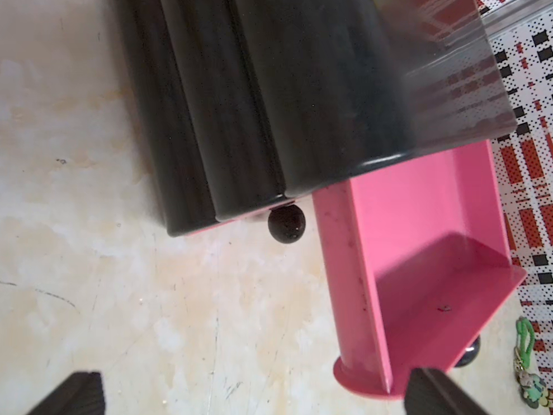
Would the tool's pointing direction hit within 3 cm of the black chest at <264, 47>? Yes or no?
No.
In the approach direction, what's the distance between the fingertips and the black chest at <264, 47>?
10.7 cm.
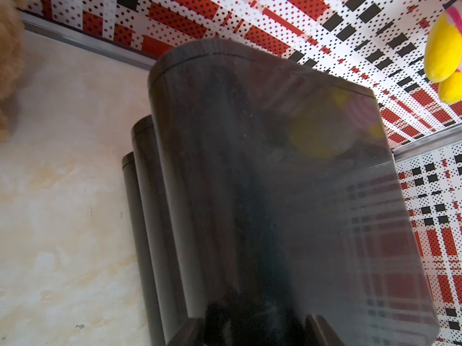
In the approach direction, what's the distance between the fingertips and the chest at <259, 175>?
4.0 cm.
